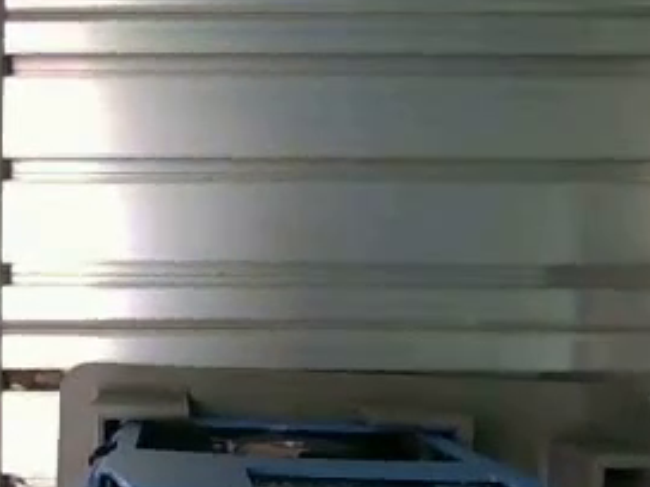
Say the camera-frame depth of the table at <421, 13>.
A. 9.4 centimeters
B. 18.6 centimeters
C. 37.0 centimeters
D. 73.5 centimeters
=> C
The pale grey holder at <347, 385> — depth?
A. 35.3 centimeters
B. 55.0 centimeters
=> A
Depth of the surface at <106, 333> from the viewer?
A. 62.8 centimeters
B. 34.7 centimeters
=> B
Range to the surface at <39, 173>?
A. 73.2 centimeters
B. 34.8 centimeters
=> B
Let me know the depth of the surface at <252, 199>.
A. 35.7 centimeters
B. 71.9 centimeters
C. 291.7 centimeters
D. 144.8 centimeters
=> A
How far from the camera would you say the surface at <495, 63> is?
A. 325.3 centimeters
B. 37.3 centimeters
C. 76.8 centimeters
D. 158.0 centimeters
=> B
